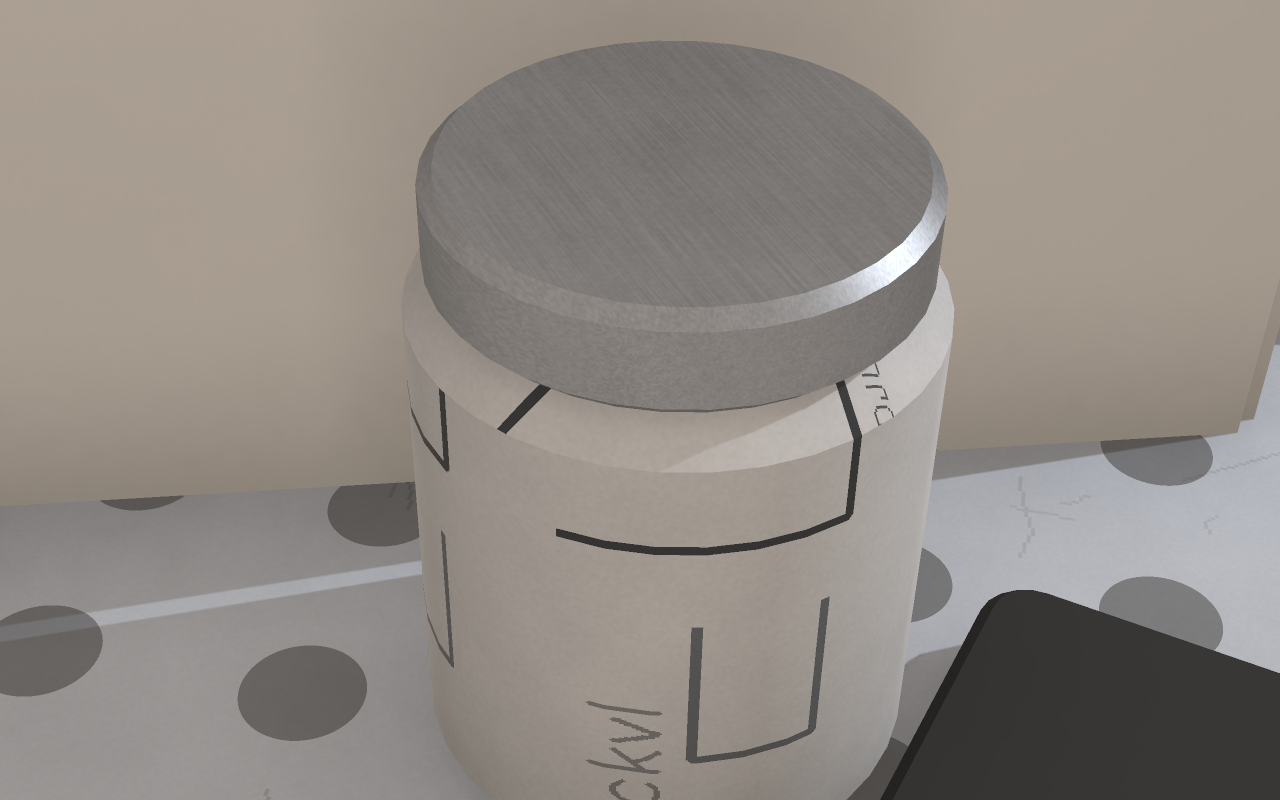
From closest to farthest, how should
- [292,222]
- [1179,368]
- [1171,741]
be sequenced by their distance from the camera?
[1171,741], [292,222], [1179,368]

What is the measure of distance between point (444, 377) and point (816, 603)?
0.054 m

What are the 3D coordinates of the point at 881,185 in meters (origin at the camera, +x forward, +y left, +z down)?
(0.231, -0.029, -0.026)

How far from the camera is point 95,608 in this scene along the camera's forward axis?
309 millimetres

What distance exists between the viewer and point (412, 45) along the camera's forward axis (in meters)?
0.282

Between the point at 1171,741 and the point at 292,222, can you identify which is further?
the point at 292,222

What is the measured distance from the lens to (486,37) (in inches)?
11.11

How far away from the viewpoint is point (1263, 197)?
31.6cm

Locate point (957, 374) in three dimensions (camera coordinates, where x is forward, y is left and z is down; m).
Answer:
(0.332, -0.055, -0.004)

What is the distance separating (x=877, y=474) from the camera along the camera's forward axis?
0.763ft

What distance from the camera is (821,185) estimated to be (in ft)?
0.758

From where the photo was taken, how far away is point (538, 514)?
23.0 centimetres

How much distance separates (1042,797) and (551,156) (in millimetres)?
113

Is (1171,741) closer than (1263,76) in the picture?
Yes

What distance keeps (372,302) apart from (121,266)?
0.040 m

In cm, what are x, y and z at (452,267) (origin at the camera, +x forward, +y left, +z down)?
(22.3, 2.2, -1.5)

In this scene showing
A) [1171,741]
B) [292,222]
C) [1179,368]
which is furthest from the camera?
[1179,368]

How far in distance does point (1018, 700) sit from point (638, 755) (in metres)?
0.063

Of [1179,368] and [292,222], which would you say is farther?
[1179,368]

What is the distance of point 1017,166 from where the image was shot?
0.306 m

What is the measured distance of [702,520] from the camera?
225 mm

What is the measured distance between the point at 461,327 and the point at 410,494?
0.359 feet
